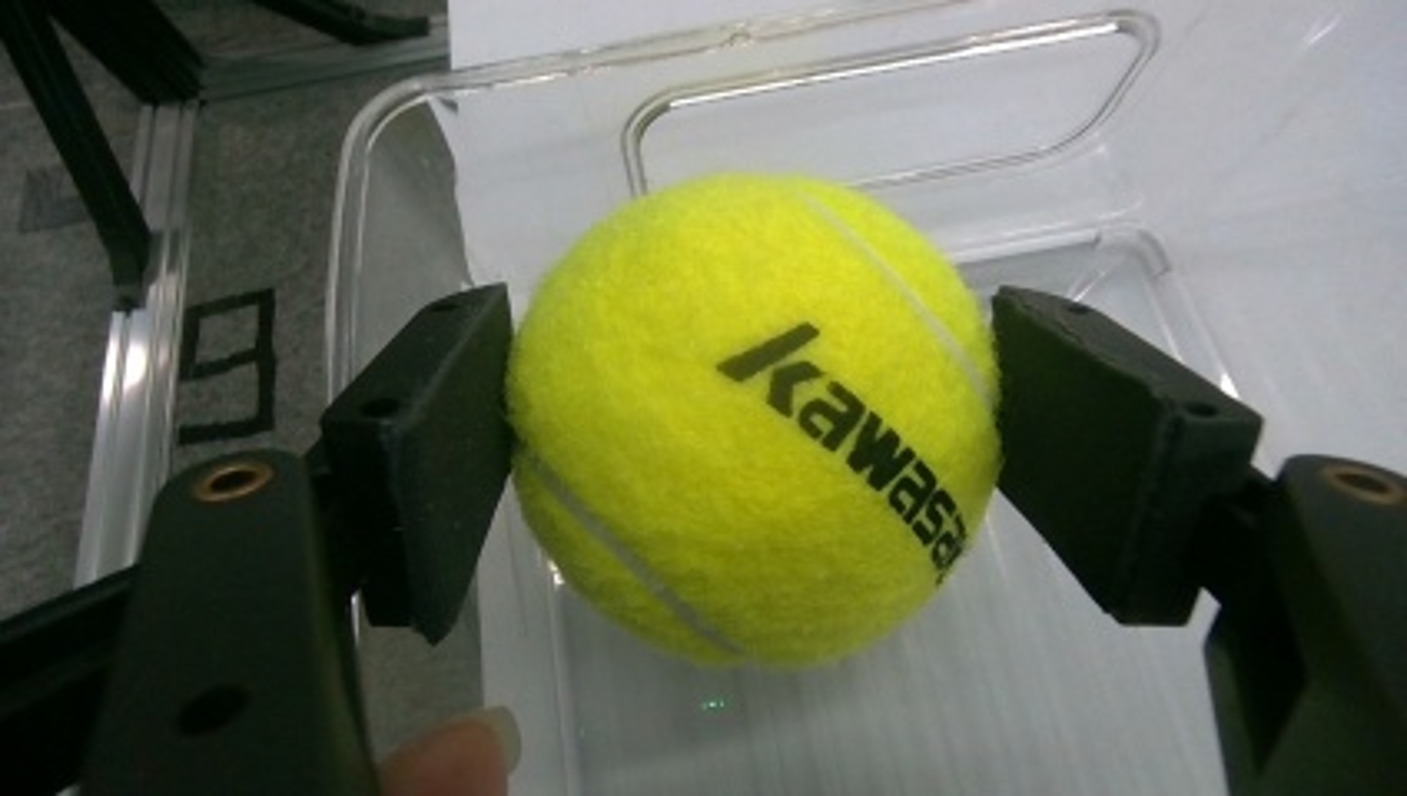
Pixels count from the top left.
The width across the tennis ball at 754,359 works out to 5.3 cm.
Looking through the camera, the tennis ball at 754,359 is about 6.7 cm away.
